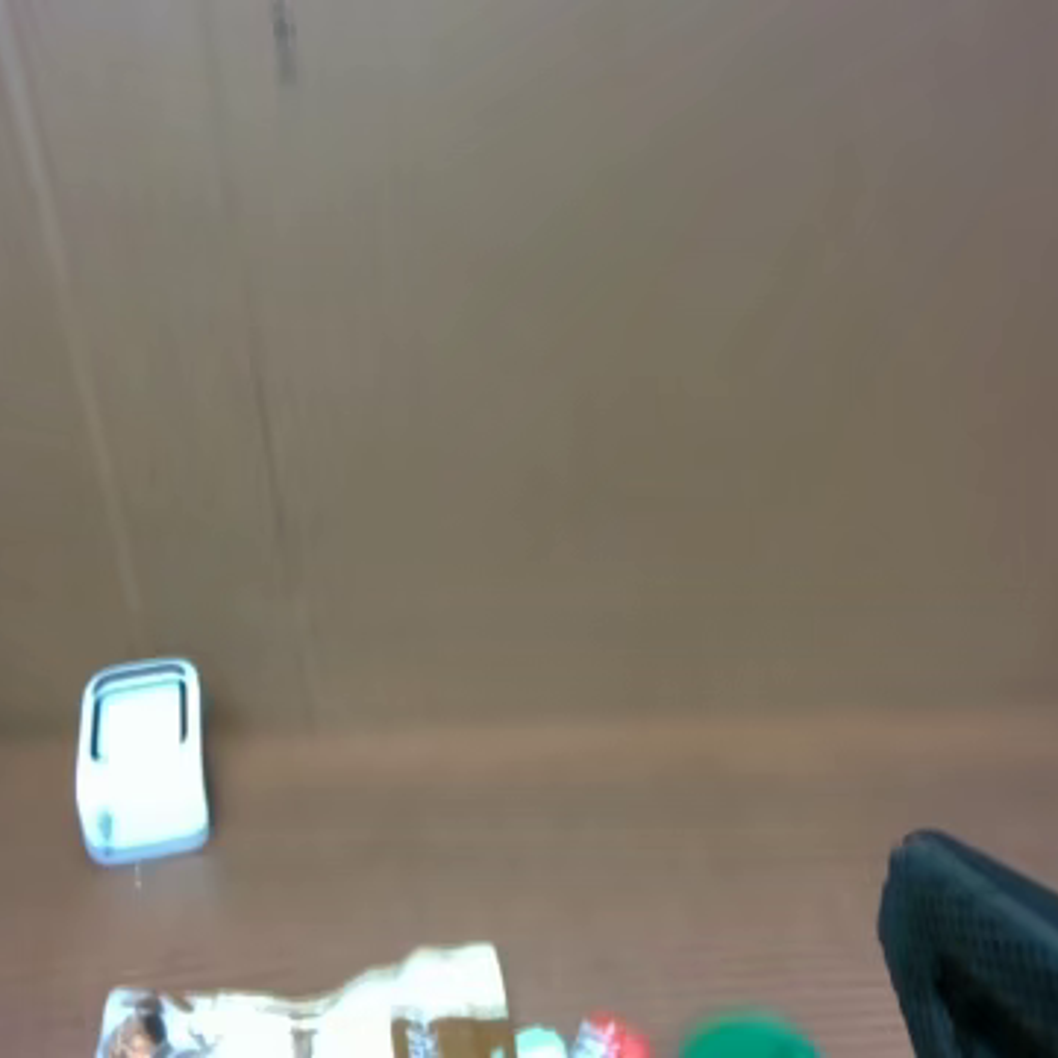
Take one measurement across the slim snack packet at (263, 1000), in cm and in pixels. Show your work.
Physical size ≈ 22.1 cm
Edges: (110, 1000), (504, 1000)
Apparent size = 504 - 110 = 394 px
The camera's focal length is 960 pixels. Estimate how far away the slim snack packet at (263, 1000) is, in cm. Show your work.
Depth = focal length · physical size / apparent size = 960 · 22.1 / 394 = 53.8 cm
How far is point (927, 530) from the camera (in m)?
0.724
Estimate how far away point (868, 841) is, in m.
0.640
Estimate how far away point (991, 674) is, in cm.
76.6
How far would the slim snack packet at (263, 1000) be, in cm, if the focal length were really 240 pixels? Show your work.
Depth = focal length · physical size / apparent size = 240 · 22.1 / 394 = 13.5 cm
